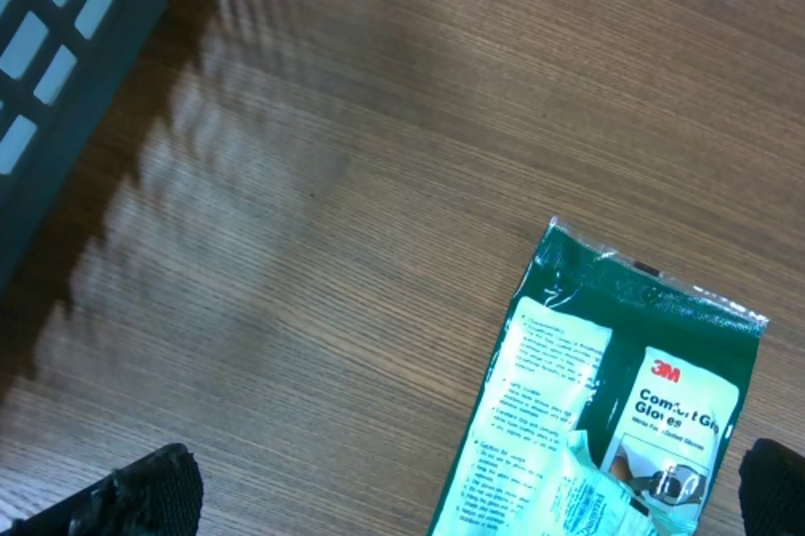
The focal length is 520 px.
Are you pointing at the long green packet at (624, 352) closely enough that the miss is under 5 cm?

no

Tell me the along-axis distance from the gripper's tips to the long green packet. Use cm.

Estimated 15.8 cm.

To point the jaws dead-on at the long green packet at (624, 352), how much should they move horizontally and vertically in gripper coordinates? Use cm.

You'd move 8.0 cm to the right and 7.7 cm down.

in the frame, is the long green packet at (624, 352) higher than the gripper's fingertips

Yes.

